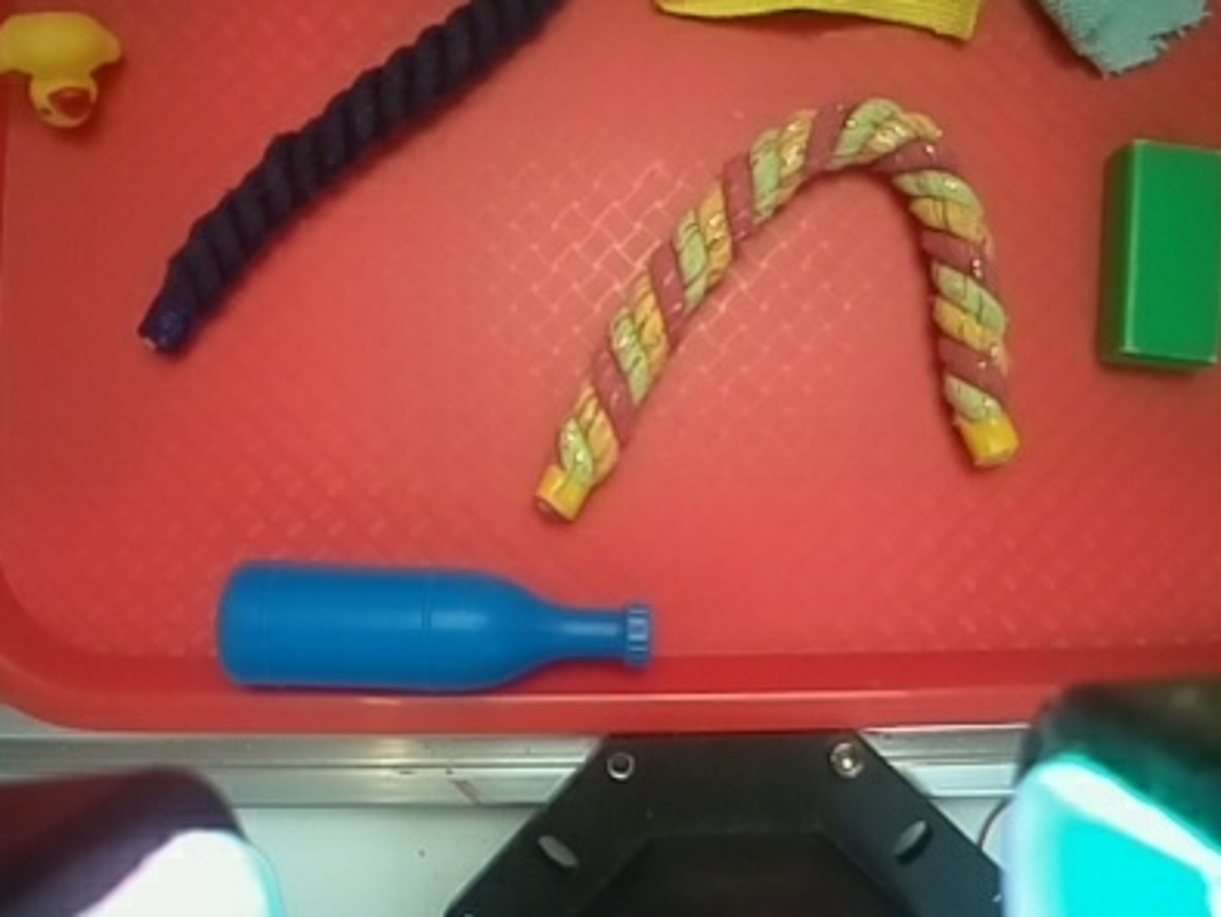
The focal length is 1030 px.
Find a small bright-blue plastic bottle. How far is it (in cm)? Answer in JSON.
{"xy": [426, 633], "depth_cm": 24.7}
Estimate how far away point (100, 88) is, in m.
0.279
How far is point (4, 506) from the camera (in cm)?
27.2
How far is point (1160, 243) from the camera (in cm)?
26.9
